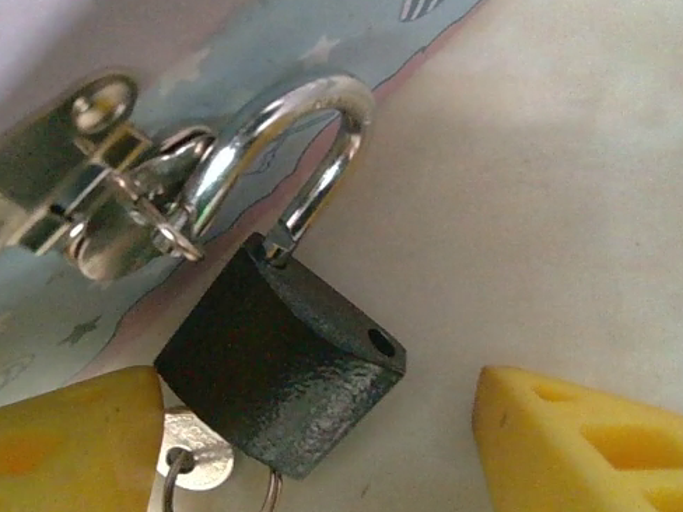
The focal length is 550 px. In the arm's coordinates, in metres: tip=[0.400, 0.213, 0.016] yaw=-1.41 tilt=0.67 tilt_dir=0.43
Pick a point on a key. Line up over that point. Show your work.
Key: pixel (196, 470)
Spot straight below the gripper: (321, 394)
Offset right in the picture ~ -0.024 m
Offset up in the picture ~ -0.015 m
Picture right, in the arm's axes = (cos(yaw), sin(yaw)) = (cos(-1.41), sin(-1.41)) = (0.160, -0.987)
Picture up, in the arm's axes = (-sin(yaw), cos(yaw)) = (0.987, 0.160)
Move = offset right * picture right + offset up * picture up = -0.024 * (0.160, -0.987) + (-0.015) * (0.987, 0.160) = (-0.019, 0.021) m
Target = tip + move = (0.400, 0.213) + (-0.019, 0.021) = (0.381, 0.234) m
Distance to move = sqrt((-0.019)**2 + 0.021**2) = 0.028 m
Lined up to begin with (within 0.02 m)? 0.028 >= 0.02, so no
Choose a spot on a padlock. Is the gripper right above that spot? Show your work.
Padlock: pixel (283, 370)
Spot straight below the gripper: (321, 394)
Offset right in the picture ~ -0.003 m
Offset up in the picture ~ 0.006 m
Picture right, in the arm's axes = (cos(yaw), sin(yaw)) = (cos(-1.41), sin(-1.41)) = (0.160, -0.987)
Picture up, in the arm's axes = (-sin(yaw), cos(yaw)) = (0.987, 0.160)
Move = offset right * picture right + offset up * picture up = -0.003 * (0.160, -0.987) + 0.006 * (0.987, 0.160) = (0.005, 0.004) m
Target = tip + move = (0.400, 0.213) + (0.005, 0.004) = (0.405, 0.217) m
Distance to move = sqrt(0.005**2 + 0.004**2) = 0.006 m
Lined up (within 0.02 m)? 0.006 < 0.02, so yes
